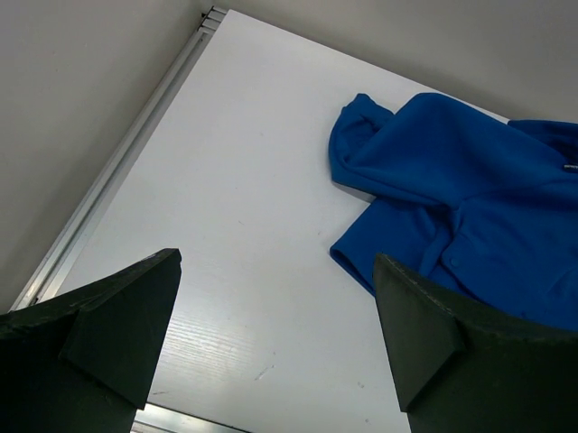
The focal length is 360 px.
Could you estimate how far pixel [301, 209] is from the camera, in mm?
The depth is 540 millimeters.
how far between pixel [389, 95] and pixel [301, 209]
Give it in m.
It's about 0.341 meters.
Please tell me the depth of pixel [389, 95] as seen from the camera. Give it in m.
Somewhere near 0.707 meters.
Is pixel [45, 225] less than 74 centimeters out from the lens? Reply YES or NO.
YES
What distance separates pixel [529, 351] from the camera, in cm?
Maybe 5.2 centimeters.
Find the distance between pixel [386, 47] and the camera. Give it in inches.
Approximately 28.6 inches.
